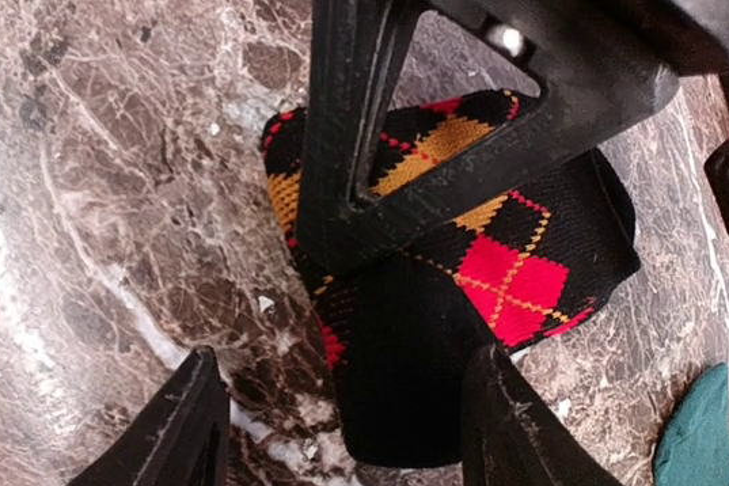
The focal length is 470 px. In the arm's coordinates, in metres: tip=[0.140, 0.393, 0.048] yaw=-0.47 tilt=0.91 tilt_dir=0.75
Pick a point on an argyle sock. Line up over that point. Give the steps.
Argyle sock: at (519, 270)
Where the gripper would land: (287, 356)
Error right in the picture ≈ 0.068 m
Error up in the picture ≈ 0.022 m
Picture right, in the arm's axes = (cos(yaw), sin(yaw)) = (cos(-0.47), sin(-0.47)) = (0.892, -0.453)
Picture up, in the arm's axes = (-sin(yaw), cos(yaw)) = (0.453, 0.892)
Move = error right × picture right + error up × picture up = 0.068 × (0.892, -0.453) + 0.022 × (0.453, 0.892) = (0.071, -0.011) m
New position = tip + move = (0.140, 0.393) + (0.071, -0.011) = (0.211, 0.382) m
Length of the move = √(0.071² + (-0.011)²) = 0.072 m
Lined up already (within 0.02 m)? 0.072 ≥ 0.02, so no
